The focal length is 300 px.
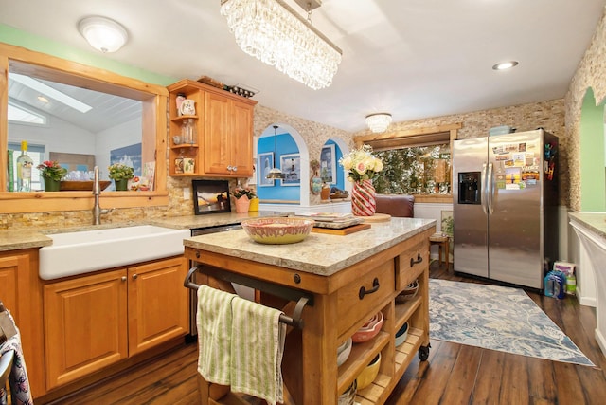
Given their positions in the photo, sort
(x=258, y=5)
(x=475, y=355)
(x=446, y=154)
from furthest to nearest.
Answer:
(x=446, y=154), (x=475, y=355), (x=258, y=5)

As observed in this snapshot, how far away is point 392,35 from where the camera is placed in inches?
89.4

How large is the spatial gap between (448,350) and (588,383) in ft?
2.55

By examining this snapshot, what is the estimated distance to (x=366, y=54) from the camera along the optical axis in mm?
2576

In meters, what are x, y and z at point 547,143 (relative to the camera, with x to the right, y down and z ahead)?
(2.90, -0.70, 3.51)

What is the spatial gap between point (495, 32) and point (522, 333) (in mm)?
2400

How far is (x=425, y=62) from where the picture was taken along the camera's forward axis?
2730 millimetres

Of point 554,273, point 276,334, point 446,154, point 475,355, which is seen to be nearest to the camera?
point 276,334

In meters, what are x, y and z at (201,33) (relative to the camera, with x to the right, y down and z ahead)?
(-0.76, -1.26, 2.21)

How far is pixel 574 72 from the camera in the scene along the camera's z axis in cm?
302

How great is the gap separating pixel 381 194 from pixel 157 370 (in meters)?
4.41

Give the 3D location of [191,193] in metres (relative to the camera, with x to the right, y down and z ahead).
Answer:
(-1.20, -0.09, 3.19)

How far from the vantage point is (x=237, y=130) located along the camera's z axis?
3203 mm

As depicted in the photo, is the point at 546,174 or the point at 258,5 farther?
the point at 546,174

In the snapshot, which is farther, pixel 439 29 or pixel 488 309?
pixel 488 309

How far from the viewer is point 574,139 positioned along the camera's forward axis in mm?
3277

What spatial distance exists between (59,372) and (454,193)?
4.31m

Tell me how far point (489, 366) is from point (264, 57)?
249 centimetres

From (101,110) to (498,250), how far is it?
619cm

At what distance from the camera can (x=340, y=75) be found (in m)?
3.02

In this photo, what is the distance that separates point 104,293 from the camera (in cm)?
187

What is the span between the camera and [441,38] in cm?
231

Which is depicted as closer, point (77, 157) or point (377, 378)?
point (377, 378)
